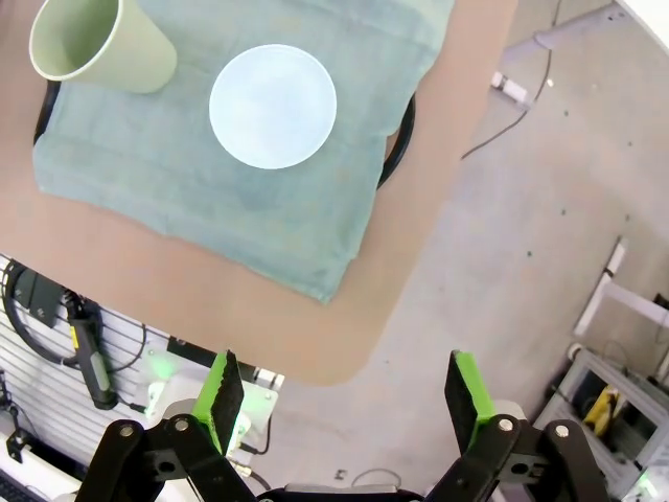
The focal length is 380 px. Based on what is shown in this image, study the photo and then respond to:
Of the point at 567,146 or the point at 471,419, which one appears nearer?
the point at 471,419

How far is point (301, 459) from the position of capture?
62.78 inches

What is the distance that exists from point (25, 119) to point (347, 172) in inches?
16.27

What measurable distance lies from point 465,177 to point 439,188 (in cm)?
101.0

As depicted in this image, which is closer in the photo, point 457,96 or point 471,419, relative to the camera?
point 471,419

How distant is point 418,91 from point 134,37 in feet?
0.933

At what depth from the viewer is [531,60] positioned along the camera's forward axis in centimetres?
122.3

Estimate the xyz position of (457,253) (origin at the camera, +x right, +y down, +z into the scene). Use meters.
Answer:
(0.447, -0.020, 1.396)

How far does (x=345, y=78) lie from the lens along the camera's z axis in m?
0.356

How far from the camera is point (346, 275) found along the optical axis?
0.422 m

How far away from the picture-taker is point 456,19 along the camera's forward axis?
355 mm

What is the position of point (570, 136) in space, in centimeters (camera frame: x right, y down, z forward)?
(95.4, -50.7, 131.3)

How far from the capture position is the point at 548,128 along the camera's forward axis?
1.298m

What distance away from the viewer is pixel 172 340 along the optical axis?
574 millimetres

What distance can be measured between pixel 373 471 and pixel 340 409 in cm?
44.3

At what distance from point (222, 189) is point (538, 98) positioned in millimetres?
1392

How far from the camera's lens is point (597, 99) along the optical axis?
4.195ft

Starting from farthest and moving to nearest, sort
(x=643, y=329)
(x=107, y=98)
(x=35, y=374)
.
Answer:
(x=643, y=329) → (x=35, y=374) → (x=107, y=98)

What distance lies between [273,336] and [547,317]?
58.39 inches

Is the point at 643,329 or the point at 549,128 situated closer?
the point at 549,128

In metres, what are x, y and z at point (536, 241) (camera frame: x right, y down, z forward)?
(0.808, -0.073, 1.413)

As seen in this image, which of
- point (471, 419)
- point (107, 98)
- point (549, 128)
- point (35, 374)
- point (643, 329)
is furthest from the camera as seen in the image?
point (643, 329)

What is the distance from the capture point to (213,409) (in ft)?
0.351
